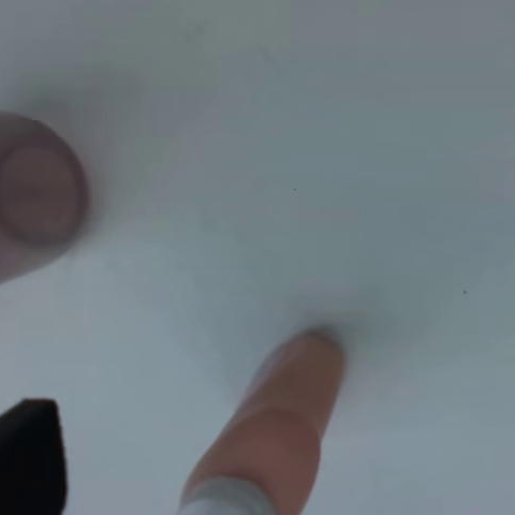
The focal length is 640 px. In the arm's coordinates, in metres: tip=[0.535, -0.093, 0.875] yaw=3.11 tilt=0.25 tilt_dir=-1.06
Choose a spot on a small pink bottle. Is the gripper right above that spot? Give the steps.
Small pink bottle: at (24, 231)
Spot straight below the gripper: (346, 271)
Error right in the picture ~ -0.115 m
Error up in the picture ~ 0.021 m
Picture right, in the arm's axes = (cos(yaw), sin(yaw)) = (cos(3.11), sin(3.11)) = (-1.000, 0.032)
Picture up, in the arm's axes = (-sin(yaw), cos(yaw)) = (-0.032, -1.000)
Move = error right * picture right + error up * picture up = -0.115 * (-1.000, 0.032) + 0.021 * (-0.032, -1.000) = (0.114, -0.025) m
Goal = tip + move = (0.535, -0.093) + (0.114, -0.025) = (0.649, -0.118) m
Length of the move = sqrt(0.114**2 + (-0.025)**2) = 0.117 m
Lined up (within 0.02 m)? 0.117 >= 0.02, so no
